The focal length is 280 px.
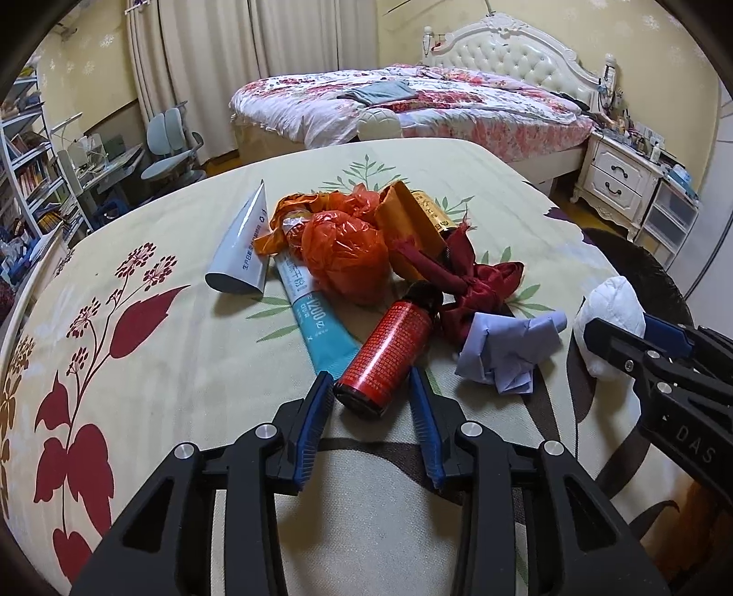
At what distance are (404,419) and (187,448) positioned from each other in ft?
0.283

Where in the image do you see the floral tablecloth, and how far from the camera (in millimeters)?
(183, 366), 134 millimeters

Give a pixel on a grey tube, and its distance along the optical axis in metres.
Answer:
(242,247), 0.160 metres

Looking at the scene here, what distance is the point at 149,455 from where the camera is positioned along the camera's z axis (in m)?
0.099

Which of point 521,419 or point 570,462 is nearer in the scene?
point 570,462

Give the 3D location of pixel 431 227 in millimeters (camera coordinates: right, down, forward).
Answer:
(35, -44, 147)

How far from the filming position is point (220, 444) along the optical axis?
0.107 m

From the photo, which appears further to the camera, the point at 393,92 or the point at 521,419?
the point at 393,92

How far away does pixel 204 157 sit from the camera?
81.70 inches

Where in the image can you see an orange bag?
(344,252)

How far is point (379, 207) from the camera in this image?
13.3cm

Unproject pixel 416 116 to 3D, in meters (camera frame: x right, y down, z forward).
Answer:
(0.116, -0.463, 0.558)

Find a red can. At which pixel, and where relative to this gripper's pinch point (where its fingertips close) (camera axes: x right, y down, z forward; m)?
[390, 353], offset (0.009, -0.016, -0.017)

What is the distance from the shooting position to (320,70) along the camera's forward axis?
2042 millimetres

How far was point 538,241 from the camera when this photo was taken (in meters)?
0.191

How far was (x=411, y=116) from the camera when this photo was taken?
554 mm

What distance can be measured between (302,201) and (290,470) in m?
0.146

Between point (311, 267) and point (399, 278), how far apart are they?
0.054m

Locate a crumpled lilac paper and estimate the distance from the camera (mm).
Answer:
(509,353), 107 mm

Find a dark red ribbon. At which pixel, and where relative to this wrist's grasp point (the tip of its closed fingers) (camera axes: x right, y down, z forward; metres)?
[476, 288], offset (0.054, -0.044, 0.002)

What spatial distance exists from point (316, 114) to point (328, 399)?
678 mm

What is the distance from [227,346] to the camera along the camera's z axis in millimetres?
142

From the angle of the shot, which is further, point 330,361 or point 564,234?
point 564,234
